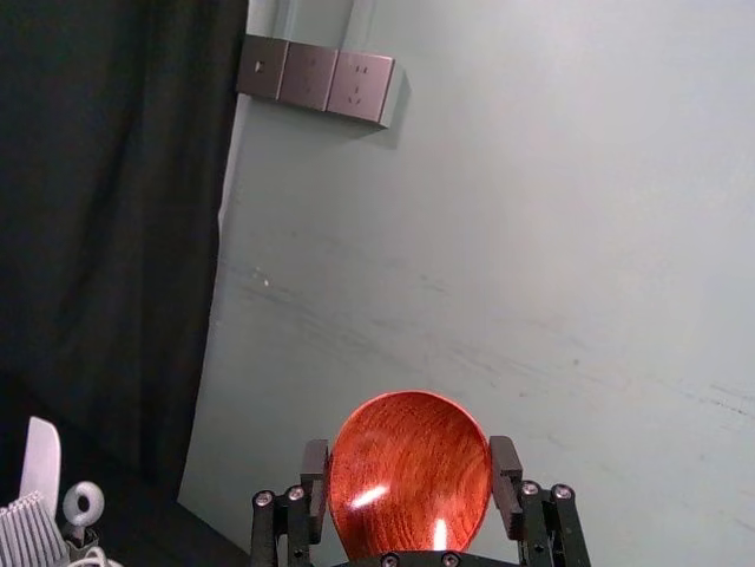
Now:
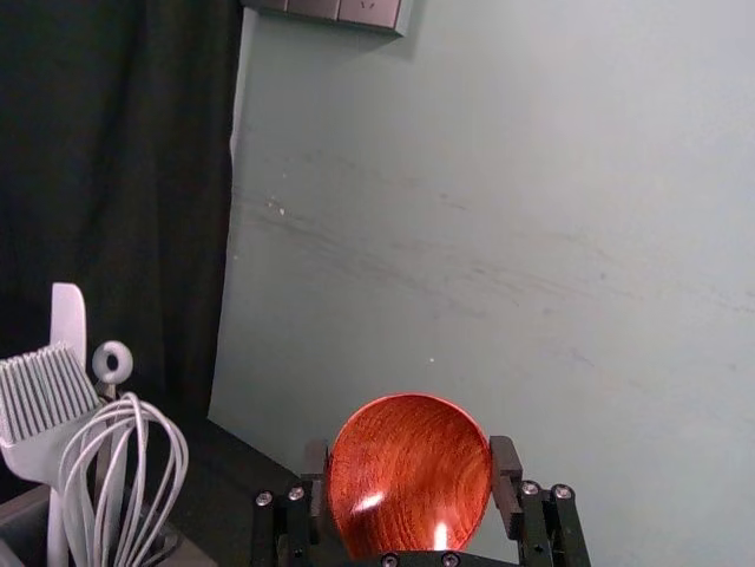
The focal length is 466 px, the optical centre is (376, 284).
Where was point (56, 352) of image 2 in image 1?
[27, 506]
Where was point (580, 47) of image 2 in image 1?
[551, 149]
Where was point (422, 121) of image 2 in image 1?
[404, 206]
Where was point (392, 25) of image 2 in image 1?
[377, 119]
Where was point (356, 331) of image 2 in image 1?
[336, 404]
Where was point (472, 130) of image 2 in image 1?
[451, 218]
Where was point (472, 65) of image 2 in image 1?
[451, 158]
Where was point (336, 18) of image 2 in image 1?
[325, 110]
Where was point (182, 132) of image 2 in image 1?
[172, 205]
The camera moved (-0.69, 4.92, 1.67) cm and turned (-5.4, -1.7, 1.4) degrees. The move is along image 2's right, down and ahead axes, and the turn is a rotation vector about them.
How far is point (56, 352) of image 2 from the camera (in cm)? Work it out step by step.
In image 1: (27, 506)
Lens distortion: small
Without the rotation = (27, 506) rotated by (5.4, 1.7, -1.4) degrees = (66, 458)
Shift in y = 458 - 352 = 106 px
Pixels from centre = 458 - 284 = 174 px
Depth = (focal length × move down - pixels from centre × move ahead) / shift = (466 × 4.92 - 174 × 1.67) / 106 = (2292.72 - 290.58) / 106 = 2002.14 / 106 = 18.9 cm
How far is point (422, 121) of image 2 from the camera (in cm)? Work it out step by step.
In image 1: (404, 206)
Lens distortion: small
Without the rotation = (404, 206) rotated by (5.4, 1.7, -1.4) degrees = (416, 159)
Shift in y = 159 - 121 = 38 px
Pixels from centre = 159 - 284 = -125 px
Depth = (focal length × move down - pixels from centre × move ahead) / shift = (466 × 4.92 - (-125) × 1.67) / 38 = (2292.72 - (-208.75)) / 38 = 2501.47 / 38 = 65.8 cm
